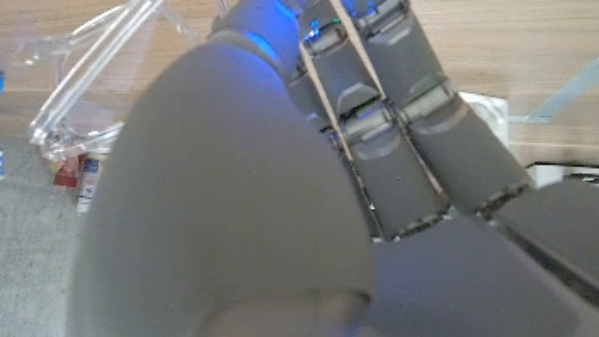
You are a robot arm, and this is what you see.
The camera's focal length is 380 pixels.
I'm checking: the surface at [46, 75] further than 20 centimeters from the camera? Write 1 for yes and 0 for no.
1
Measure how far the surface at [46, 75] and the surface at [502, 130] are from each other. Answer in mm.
Around 504 millimeters, point to point.
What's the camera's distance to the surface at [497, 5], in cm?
Approximately 23.3 centimeters.
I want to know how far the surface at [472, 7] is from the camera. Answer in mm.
It's about 236 millimeters away.
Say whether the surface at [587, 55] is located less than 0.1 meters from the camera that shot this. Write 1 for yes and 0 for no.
0
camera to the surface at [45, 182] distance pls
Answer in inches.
Roughly 48.2 inches.
